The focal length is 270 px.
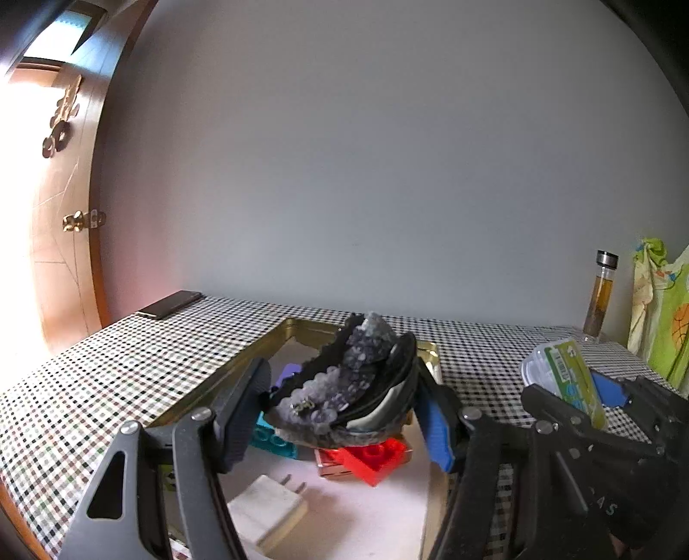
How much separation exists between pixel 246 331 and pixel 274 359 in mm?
125

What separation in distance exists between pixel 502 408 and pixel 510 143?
51.9 cm

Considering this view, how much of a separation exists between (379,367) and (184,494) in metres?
0.080

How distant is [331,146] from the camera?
1.548 feet

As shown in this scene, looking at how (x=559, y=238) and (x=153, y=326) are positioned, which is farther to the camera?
(x=559, y=238)

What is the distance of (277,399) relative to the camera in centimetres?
9.3

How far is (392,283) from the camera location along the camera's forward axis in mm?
527

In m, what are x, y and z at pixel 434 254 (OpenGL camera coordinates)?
(0.195, 0.079, -0.499)

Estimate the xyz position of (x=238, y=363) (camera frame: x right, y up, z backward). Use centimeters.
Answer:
(-9.8, -6.9, -24.3)

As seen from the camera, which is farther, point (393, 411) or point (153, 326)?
point (153, 326)

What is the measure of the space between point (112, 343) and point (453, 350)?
0.554m

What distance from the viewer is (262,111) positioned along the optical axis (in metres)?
0.466

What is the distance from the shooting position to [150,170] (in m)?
0.535

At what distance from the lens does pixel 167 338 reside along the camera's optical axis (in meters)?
0.352

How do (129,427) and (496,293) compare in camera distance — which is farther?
(496,293)

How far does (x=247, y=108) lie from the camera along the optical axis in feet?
1.531

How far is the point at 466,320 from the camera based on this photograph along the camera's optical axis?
52.1 cm

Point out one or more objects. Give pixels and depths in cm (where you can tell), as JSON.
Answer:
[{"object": "floss pick box", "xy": [564, 379]}, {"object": "fuzzy grey hair clip", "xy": [349, 388], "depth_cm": 9.2}, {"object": "purple block", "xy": [287, 373]}, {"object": "dark phone", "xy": [170, 304], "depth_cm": 47.3}, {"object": "tall bottle", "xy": [601, 297]}, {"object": "small brown box", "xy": [330, 468], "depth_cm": 15.7}]
